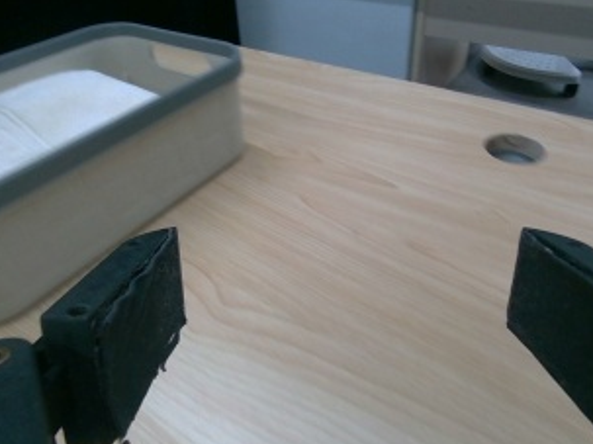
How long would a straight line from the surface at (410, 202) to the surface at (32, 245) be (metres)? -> Around 0.248 meters.
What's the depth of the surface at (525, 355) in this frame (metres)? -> The camera is 0.216 meters from the surface at (525, 355).
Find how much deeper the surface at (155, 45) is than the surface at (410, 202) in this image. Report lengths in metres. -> Looks like 0.096 meters.
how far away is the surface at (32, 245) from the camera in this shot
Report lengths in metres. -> 0.248 meters or so.
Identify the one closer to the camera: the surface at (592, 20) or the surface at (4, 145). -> That's the surface at (4, 145).
